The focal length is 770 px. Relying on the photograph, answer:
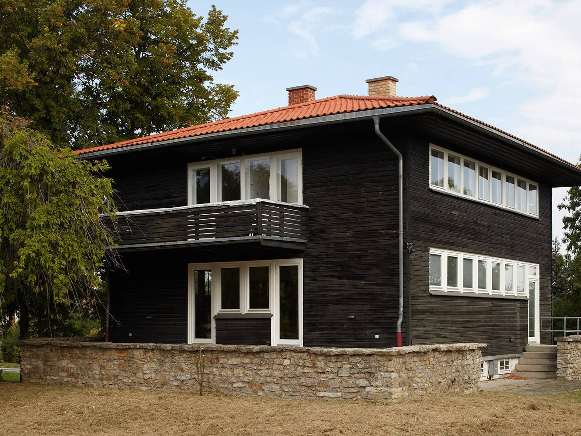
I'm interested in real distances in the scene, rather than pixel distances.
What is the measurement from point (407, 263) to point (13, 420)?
27.4 feet

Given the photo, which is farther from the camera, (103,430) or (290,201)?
(290,201)

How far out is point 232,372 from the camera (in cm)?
1539

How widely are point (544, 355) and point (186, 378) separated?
1061cm

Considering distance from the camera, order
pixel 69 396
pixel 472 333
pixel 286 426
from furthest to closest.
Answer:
pixel 472 333, pixel 69 396, pixel 286 426

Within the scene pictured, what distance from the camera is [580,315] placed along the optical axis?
3367 cm

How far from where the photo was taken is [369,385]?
45.9 feet

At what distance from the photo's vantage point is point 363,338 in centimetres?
1682

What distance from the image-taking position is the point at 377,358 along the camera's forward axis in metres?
13.9

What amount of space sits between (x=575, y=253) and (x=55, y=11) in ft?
80.2

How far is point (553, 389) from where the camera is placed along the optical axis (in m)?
17.6

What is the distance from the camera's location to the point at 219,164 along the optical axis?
1943 centimetres

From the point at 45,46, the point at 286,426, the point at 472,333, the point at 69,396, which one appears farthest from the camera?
the point at 45,46

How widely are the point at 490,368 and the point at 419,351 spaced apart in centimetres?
609

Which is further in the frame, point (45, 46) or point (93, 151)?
point (45, 46)

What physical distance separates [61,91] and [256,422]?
1698 centimetres

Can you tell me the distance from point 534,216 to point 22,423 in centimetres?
1582

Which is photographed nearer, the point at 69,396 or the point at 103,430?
the point at 103,430

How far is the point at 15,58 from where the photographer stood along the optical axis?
23952 mm

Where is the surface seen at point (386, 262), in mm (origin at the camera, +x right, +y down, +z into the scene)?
(2078, 966, 16711)

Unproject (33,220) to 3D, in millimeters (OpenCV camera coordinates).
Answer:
(-5155, 46, 15509)

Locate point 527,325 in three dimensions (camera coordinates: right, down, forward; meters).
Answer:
(6.75, 3.06, 22.06)

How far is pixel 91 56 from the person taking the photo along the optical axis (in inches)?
1022
